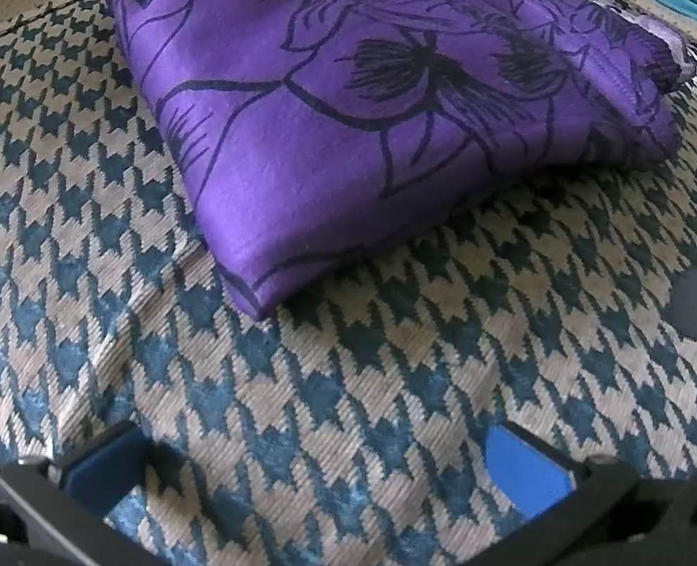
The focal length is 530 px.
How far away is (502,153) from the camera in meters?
0.162

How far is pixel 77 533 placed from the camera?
0.068 metres

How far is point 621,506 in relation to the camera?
3.04 inches

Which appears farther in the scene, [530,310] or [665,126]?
[665,126]

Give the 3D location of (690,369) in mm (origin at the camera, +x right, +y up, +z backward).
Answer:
(134, -32, -170)

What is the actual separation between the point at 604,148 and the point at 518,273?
0.063 meters

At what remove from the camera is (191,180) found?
0.531 feet

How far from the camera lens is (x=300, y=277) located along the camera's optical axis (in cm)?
15.0

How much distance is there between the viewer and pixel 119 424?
132 millimetres

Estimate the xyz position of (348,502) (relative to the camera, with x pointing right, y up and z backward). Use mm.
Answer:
(0, -61, -136)

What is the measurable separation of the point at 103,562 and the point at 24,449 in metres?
0.105

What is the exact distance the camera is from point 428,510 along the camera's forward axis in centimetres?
13.6

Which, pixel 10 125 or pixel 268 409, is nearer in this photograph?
pixel 268 409

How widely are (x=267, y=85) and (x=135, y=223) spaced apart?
0.228 ft

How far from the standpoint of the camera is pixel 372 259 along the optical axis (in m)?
0.182

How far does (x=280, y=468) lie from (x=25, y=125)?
19.3 cm

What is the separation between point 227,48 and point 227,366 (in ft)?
0.356

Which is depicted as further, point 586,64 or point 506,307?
point 586,64

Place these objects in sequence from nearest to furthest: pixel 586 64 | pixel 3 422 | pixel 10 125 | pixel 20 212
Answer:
pixel 3 422 < pixel 20 212 < pixel 10 125 < pixel 586 64

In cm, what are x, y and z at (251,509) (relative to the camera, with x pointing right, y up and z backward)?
(-2.6, -6.3, -13.3)

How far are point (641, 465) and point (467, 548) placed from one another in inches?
2.66

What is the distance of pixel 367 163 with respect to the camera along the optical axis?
0.151 metres

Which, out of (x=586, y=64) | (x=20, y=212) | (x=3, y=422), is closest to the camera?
(x=3, y=422)
